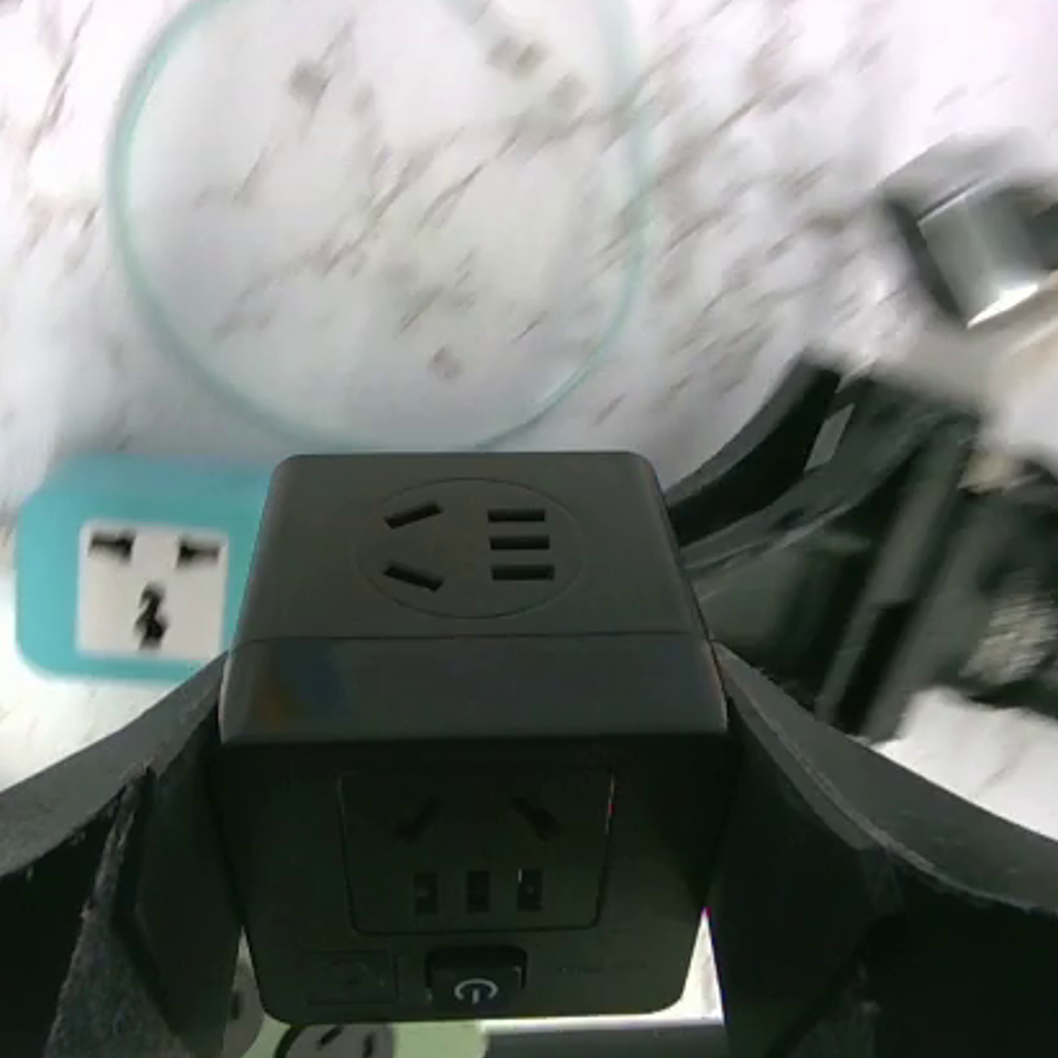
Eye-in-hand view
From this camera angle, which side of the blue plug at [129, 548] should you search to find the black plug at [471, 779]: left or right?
right
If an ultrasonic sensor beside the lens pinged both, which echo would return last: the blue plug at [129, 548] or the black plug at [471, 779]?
the blue plug
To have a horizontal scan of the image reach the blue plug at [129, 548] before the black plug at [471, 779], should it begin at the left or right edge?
left
